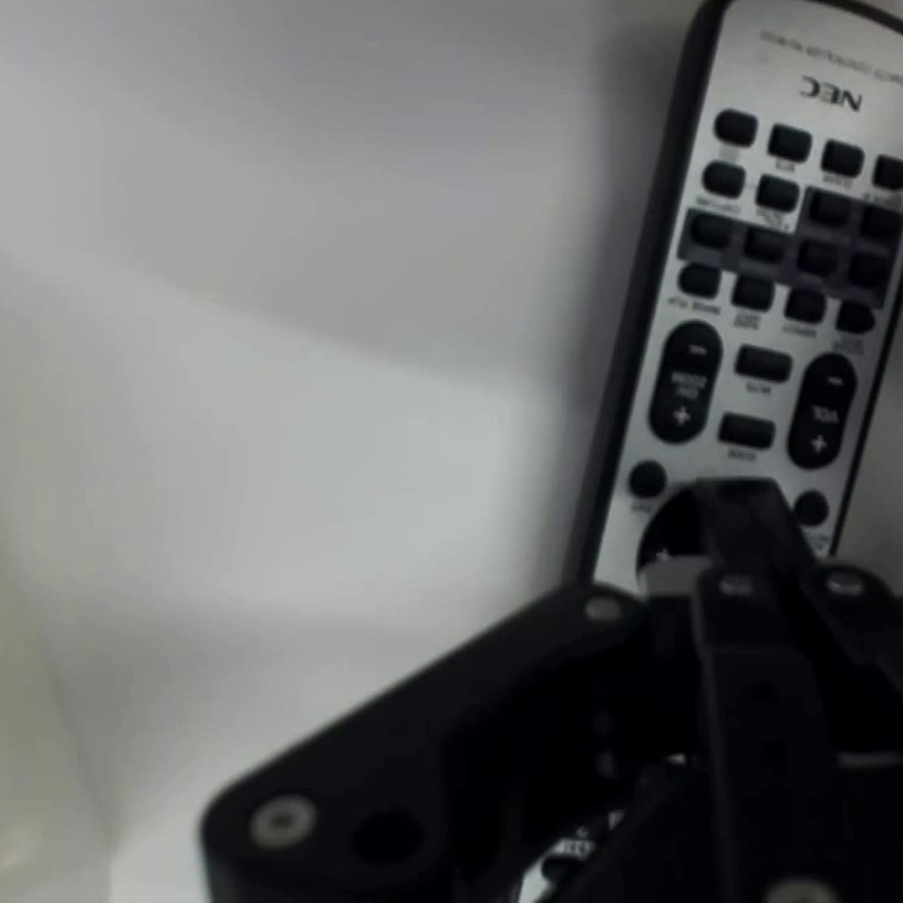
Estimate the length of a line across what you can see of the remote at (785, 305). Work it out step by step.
True size ≈ 5.0 cm
Opposite edges: (633, 270), (893, 330)
Apparent size = sqrt((893 - 633)^2 + (330 - 270)^2) = 267 px
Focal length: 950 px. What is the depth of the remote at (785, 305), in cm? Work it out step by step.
Distance from the camera = focal length * true size / apparent size = 950 * 5.0 / 267 = 17.8 cm
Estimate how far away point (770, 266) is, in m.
0.168
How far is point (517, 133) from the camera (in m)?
0.173
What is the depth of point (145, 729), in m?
0.177
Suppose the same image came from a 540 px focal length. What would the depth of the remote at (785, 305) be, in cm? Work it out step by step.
Distance from the camera = focal length * true size / apparent size = 540 * 5.0 / 267 = 10.1 cm
